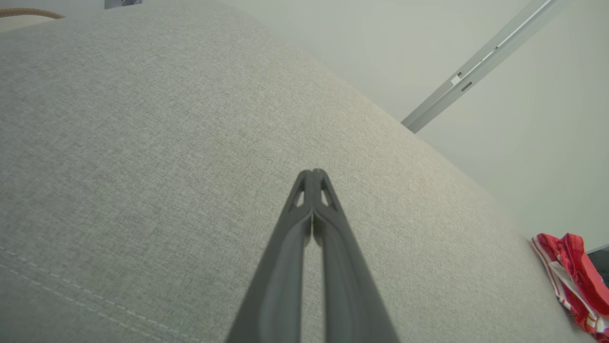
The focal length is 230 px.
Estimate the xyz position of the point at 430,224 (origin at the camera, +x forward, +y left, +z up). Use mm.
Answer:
(288, -159, -76)

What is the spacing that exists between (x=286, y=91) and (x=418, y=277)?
0.261 metres

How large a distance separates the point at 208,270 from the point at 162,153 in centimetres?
9.1

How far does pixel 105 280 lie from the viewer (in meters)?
0.126

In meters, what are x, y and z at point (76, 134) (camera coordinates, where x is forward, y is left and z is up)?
(0.148, 0.153, 0.020)

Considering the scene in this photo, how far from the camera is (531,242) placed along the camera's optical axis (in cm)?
48.4

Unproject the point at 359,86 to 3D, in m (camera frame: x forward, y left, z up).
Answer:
(0.763, -0.184, 0.258)

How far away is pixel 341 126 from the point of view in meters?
0.319

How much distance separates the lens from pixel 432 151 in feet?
1.557

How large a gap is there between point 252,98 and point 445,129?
0.770 meters

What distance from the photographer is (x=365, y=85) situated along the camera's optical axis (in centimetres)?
75.8

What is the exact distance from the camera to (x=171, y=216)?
0.500 ft

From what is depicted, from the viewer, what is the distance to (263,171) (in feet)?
0.677

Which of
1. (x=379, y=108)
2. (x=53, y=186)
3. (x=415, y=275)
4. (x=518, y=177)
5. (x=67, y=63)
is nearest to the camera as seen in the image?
(x=53, y=186)

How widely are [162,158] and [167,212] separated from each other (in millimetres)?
41

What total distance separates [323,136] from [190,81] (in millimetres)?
155

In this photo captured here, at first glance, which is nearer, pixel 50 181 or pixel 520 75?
pixel 50 181

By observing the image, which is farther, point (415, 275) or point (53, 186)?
point (415, 275)

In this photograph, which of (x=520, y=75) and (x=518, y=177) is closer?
(x=520, y=75)

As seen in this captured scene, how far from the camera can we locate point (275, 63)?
337 mm

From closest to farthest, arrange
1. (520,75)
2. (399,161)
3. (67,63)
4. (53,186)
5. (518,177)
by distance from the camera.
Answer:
(53,186) → (67,63) → (399,161) → (520,75) → (518,177)

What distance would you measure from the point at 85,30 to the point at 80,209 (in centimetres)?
18.6

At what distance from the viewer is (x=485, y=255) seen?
1.042 feet
